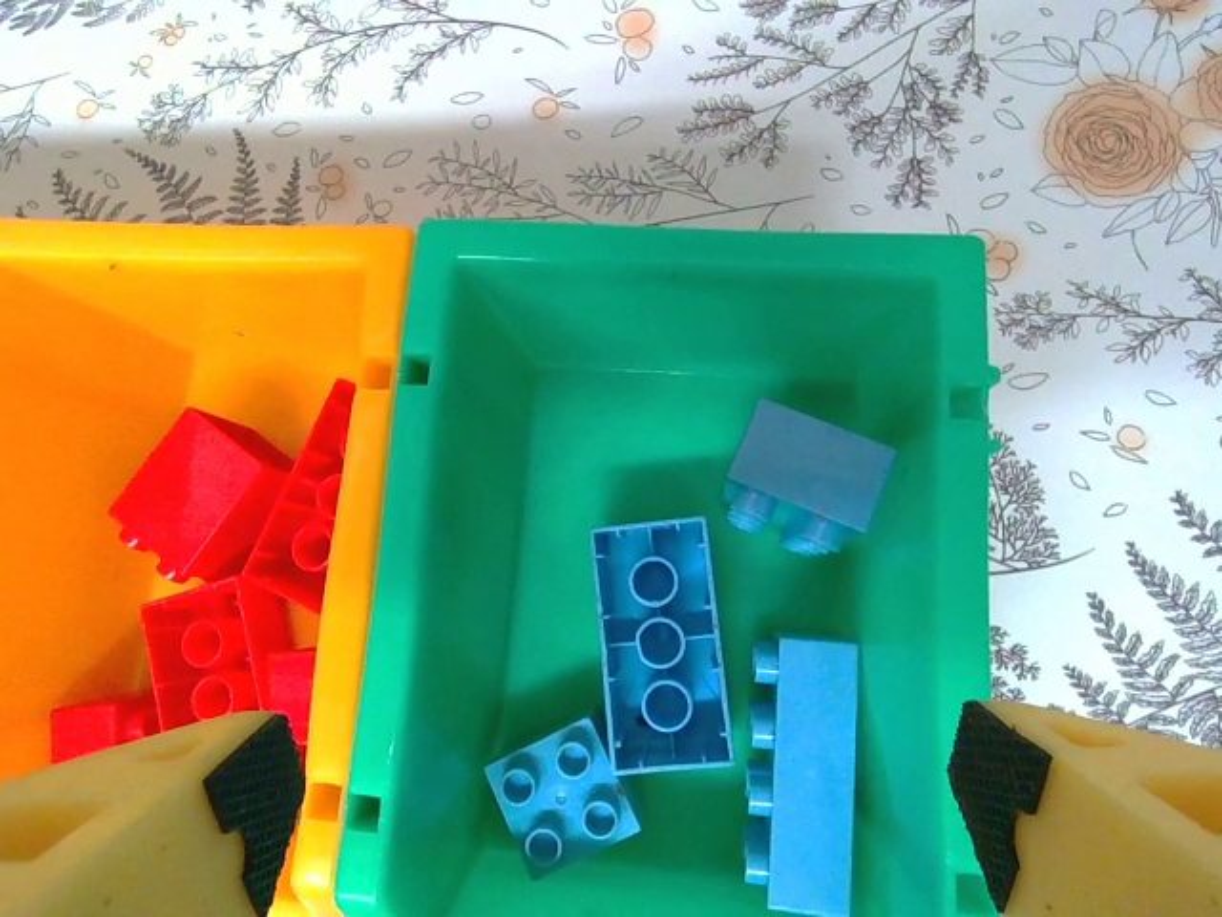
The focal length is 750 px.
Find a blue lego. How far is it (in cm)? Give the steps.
Position in the image: (663, 677)
Endpoints: (647, 524), (673, 769)
Span in the image = sqrt((673 - 647)**2 + (769 - 524)**2) = 246 px
True span ~ 6.4 cm
Distance from the camera = focal length * true span / span in the image = 750 * 6.4 / 246 = 19.5 cm
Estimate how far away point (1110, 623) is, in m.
0.20
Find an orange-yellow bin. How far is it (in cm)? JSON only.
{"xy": [128, 323], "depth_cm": 21.9}
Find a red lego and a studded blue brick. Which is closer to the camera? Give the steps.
Red lego: pixel (201, 495), depth ~ 21.0 cm
Studded blue brick: pixel (808, 476), depth ~ 15.7 cm
Comparison: 15.7 < 21.0
Closer: studded blue brick
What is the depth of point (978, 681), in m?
0.14
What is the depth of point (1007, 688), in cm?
20.6
